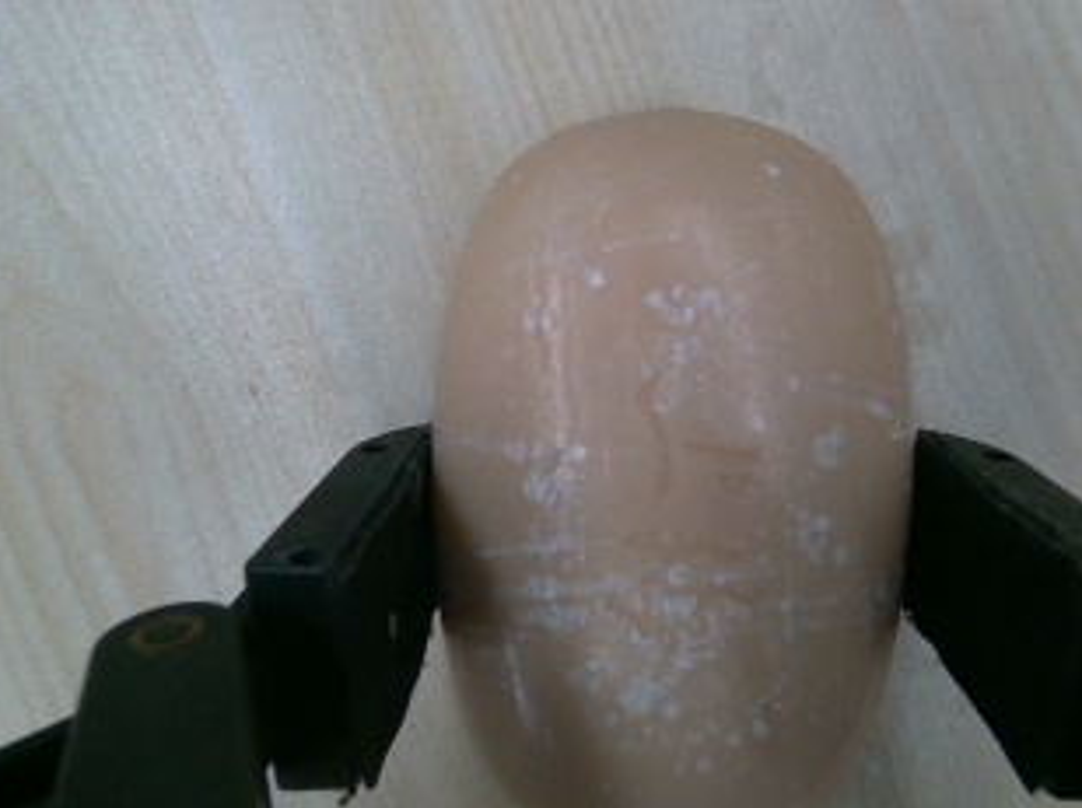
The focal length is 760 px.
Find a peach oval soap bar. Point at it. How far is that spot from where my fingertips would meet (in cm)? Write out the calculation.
Where the fingertips would meet: pixel (657, 477), depth: about 11.2 cm
Peach oval soap bar: pixel (674, 442), depth: about 7.0 cm
Forward = object depth - fingertip depth = 7.0 - 11.2 = -4.2 cm
Right of the fingertips: about -0.2 cm
Down from the fingertips: about -0.6 cm
Total distance = sqrt(forward^2 + right^2 + down^2) = sqrt((-4.2)^2 + (-0.2)^2 + (-0.6)^2) = 4.2 cm
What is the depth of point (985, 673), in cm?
7.8
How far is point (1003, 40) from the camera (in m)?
0.105
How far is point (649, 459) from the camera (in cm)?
7.0
